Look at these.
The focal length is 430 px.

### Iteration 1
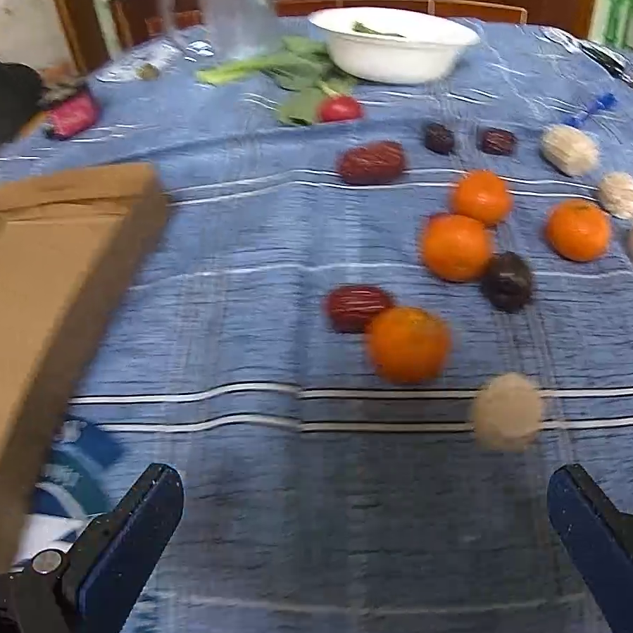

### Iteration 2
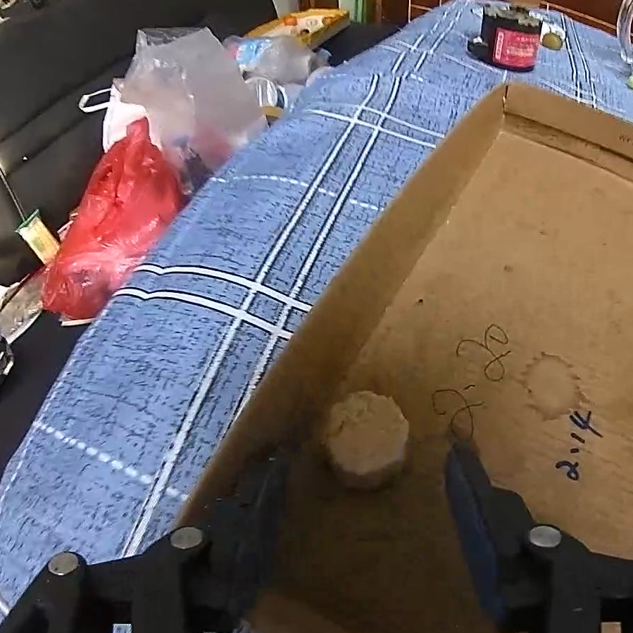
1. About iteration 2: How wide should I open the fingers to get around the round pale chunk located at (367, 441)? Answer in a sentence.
The round pale chunk located at (367, 441) measures 2.7 cm across.
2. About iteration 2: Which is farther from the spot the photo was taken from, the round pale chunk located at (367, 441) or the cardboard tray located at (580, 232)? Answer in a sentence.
Of the round pale chunk located at (367, 441) and the cardboard tray located at (580, 232), the camera is farther from the cardboard tray.
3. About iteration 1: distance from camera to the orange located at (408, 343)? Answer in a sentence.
The picture puts the orange located at (408, 343) at a depth of 16.3 cm.
